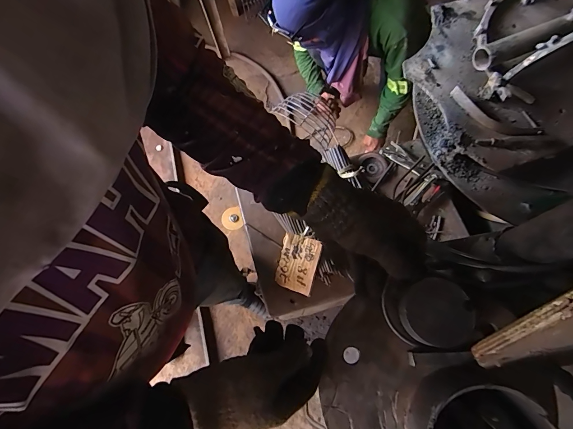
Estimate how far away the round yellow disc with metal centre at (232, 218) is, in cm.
124.2
